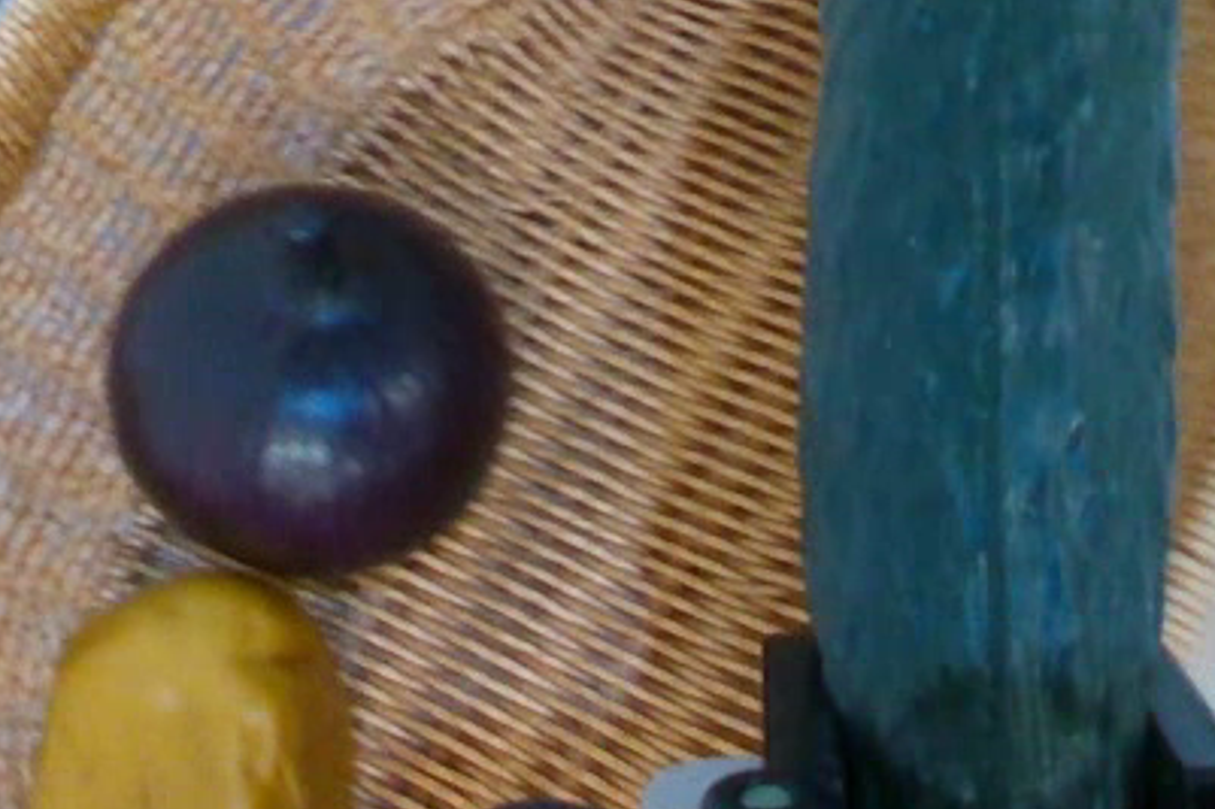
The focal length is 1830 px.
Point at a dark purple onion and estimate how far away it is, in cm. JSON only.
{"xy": [310, 362], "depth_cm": 34.6}
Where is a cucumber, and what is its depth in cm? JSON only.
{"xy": [992, 292], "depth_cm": 14.7}
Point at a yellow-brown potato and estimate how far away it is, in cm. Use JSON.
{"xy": [195, 755], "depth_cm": 34.9}
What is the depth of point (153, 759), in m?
0.35
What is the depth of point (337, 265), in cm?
34.7
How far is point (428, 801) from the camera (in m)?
0.39
